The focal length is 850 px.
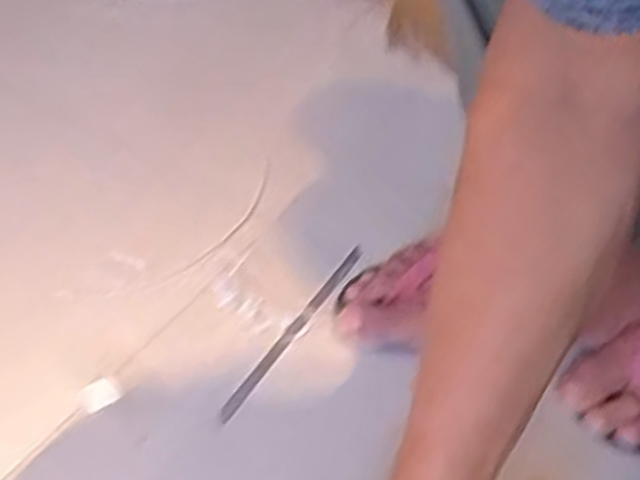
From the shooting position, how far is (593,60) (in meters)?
0.370

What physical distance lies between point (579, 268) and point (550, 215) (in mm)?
30

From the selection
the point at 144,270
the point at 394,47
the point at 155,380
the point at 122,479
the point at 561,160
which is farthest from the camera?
the point at 394,47

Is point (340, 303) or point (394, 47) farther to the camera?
point (394, 47)

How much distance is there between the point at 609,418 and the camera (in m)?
0.593

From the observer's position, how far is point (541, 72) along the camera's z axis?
378 mm

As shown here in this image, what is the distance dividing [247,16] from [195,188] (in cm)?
27.8

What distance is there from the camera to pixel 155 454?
1.843ft

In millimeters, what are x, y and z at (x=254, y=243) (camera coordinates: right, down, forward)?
(-55, 3, 705)

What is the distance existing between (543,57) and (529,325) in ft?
0.395

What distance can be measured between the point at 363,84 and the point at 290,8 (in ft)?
0.547

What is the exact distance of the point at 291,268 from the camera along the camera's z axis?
0.690m

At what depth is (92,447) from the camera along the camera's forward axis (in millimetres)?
558

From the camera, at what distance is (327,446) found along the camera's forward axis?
0.579 meters

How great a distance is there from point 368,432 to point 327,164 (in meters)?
0.291

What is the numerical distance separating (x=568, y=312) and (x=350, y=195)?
0.388 meters

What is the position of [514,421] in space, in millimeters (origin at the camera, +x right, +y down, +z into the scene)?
(92, 86, 402)

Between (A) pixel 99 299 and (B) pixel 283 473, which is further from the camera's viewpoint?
(A) pixel 99 299

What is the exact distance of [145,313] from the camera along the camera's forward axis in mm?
647

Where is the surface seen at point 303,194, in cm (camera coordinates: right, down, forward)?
(-1.5, -4.1, 76.0)

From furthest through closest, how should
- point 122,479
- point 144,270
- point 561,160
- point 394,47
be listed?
point 394,47
point 144,270
point 122,479
point 561,160

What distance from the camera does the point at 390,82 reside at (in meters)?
0.882

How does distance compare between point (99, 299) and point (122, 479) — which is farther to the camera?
point (99, 299)
